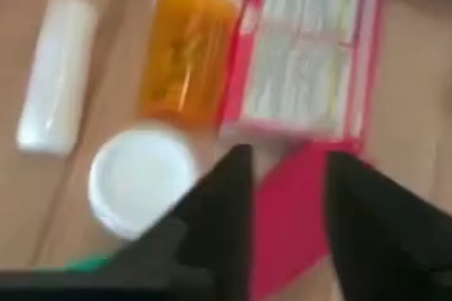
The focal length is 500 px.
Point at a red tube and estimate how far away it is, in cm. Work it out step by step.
Location: (286, 238)
Opposite edges: (272, 295), (312, 144)
Span in pixels = √((312 - 272)² + (295 - 144)²) = 156 px
Physical span ≈ 7.4 cm
Distance from the camera = focal length × physical span / span in pixels = 500 × 7.4 / 156 = 23.7 cm
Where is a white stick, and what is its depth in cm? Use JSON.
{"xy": [56, 75], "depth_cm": 25.3}
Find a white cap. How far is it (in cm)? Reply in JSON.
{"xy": [142, 180], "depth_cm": 20.4}
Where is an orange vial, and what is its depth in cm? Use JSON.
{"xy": [190, 45], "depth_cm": 26.1}
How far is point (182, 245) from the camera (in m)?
0.063
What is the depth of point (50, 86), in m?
0.250
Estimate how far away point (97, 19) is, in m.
0.286
